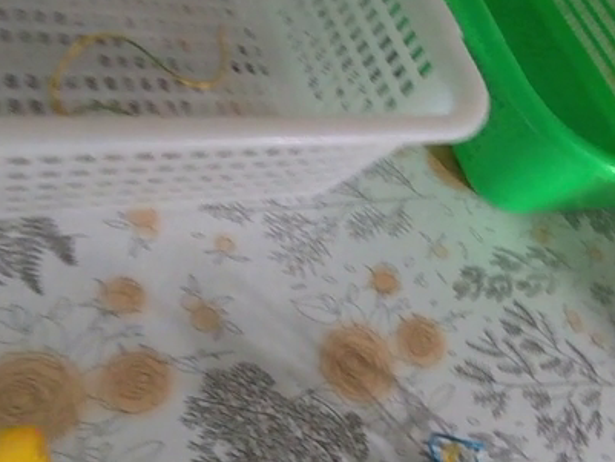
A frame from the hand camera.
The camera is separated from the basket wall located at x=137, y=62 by 34.3cm.
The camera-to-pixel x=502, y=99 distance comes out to 33.6cm.
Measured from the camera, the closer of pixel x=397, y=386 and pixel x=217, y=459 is pixel x=217, y=459.
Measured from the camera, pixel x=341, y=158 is 27.4cm away.
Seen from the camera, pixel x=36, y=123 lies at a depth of 17.6cm.
